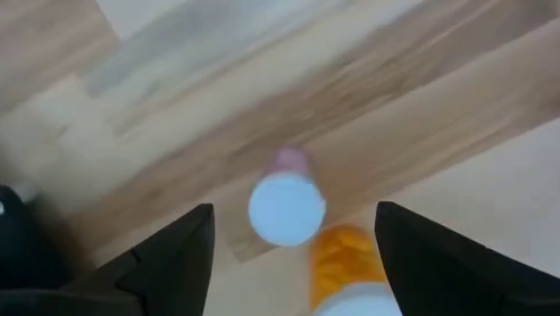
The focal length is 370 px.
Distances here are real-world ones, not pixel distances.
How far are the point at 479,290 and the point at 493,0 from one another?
0.152 m

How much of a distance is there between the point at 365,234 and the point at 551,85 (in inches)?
4.40

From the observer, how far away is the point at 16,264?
0.592 feet

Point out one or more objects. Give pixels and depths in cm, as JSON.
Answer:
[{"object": "pink bottle", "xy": [285, 208], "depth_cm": 13.1}]

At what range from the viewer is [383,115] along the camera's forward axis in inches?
7.12

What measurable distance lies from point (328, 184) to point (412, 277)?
0.344 ft

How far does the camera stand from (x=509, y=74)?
17.5 centimetres

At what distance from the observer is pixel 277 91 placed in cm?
17.9

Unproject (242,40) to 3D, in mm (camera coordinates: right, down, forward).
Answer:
(-18, -56, 173)

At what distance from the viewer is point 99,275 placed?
0.209 feet

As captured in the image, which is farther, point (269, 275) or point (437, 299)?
point (269, 275)

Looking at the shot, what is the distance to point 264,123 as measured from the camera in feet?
0.601

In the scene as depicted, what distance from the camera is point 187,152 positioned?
18.8cm

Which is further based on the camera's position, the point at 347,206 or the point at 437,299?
the point at 347,206

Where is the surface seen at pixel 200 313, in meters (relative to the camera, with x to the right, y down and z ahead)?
(-0.020, 0.039, 0.091)

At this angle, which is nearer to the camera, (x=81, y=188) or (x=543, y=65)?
(x=543, y=65)

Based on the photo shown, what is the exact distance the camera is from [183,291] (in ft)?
0.252

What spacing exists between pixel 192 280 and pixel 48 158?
0.501 feet
